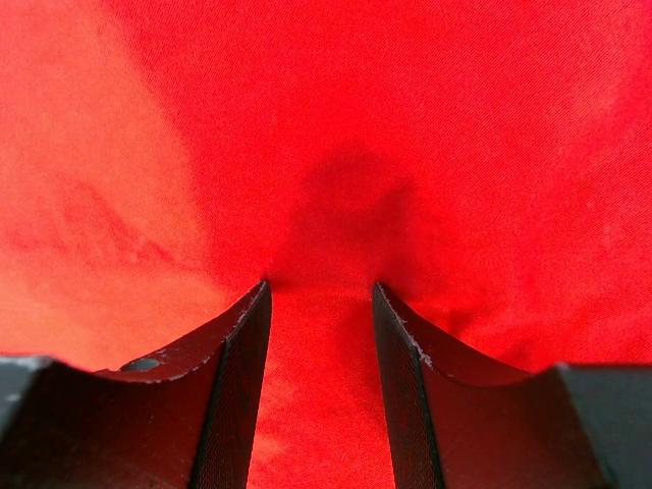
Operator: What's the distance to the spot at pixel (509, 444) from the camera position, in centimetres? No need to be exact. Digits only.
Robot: 5
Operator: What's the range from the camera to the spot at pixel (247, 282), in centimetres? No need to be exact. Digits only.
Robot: 15
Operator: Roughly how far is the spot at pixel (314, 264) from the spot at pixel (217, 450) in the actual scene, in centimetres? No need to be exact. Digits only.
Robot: 8
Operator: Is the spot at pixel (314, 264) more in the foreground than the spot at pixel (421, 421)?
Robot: no
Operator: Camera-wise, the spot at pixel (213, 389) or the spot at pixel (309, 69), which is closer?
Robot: spot at pixel (213, 389)
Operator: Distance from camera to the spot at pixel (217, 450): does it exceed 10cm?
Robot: no
